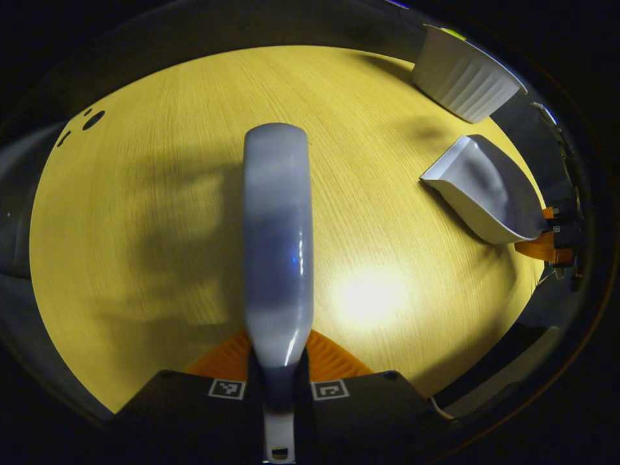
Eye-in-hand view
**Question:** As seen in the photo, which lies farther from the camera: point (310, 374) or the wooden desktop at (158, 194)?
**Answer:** Probably the wooden desktop at (158, 194).

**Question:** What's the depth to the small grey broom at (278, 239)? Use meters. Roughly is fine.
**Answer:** It's about 0.10 metres away.

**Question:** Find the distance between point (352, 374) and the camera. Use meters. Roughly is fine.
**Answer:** Estimated at 0.07 metres.

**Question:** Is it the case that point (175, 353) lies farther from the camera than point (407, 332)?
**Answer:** No

